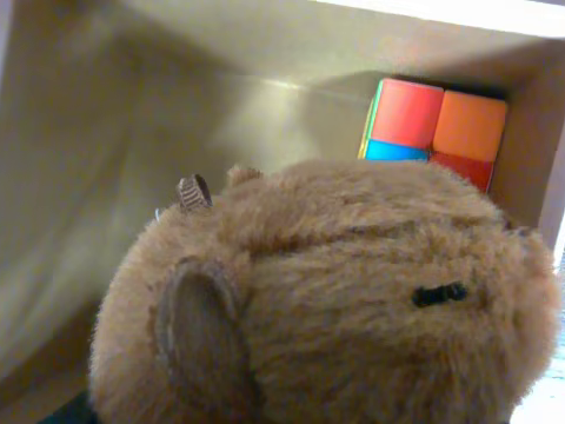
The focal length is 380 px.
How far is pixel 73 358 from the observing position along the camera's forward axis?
216 mm

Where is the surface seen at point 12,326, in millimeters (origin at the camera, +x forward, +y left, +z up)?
(166, 120, -51)

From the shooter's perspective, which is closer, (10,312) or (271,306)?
(271,306)

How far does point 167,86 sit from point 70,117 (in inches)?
2.48

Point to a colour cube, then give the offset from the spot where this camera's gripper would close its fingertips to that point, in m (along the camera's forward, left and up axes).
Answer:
(432,125), offset (0.059, -0.062, 0.069)

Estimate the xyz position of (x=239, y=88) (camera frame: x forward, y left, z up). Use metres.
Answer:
(0.214, 0.024, 0.069)

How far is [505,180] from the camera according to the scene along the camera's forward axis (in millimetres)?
137

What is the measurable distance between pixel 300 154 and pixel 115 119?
0.343 feet

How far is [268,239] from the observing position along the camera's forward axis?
6.5cm

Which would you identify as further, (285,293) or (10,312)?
(10,312)

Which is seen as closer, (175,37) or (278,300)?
(278,300)

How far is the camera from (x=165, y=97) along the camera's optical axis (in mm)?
220

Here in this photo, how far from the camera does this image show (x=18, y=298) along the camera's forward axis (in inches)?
6.56

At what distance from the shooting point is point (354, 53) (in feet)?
0.483

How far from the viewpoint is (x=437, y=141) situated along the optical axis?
15.2cm

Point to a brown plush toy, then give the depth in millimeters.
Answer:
(338, 295), 60 millimeters

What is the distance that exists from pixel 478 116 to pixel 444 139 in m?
0.016

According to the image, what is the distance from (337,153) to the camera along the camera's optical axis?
20.9cm

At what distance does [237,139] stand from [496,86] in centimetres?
12.8
